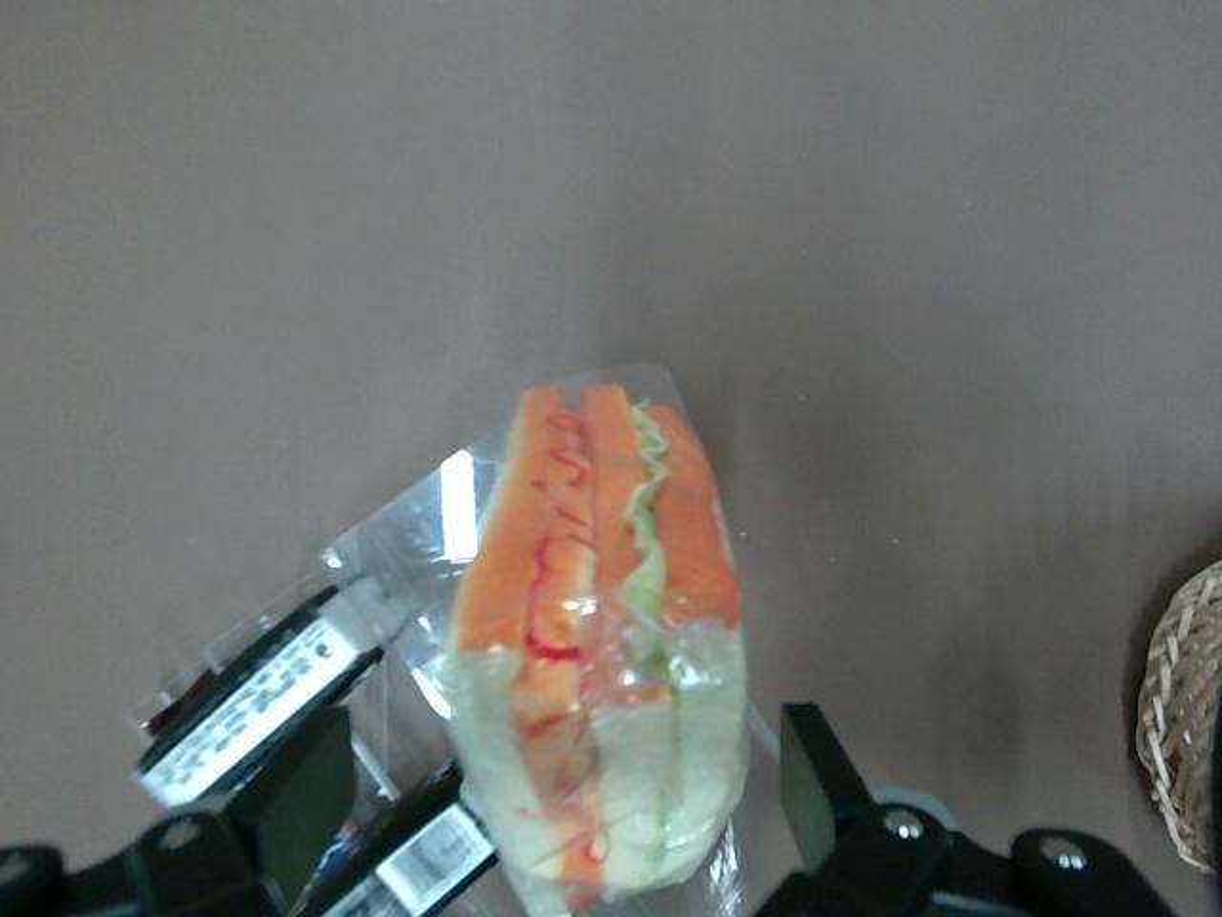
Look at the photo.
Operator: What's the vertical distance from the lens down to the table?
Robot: Approx. 37 cm
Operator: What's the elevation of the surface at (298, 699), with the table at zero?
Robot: Approx. 14 cm
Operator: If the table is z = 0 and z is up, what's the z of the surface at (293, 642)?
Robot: Approx. 14 cm
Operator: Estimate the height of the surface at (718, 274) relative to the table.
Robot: Approx. 0 cm
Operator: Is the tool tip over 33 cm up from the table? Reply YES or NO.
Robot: NO
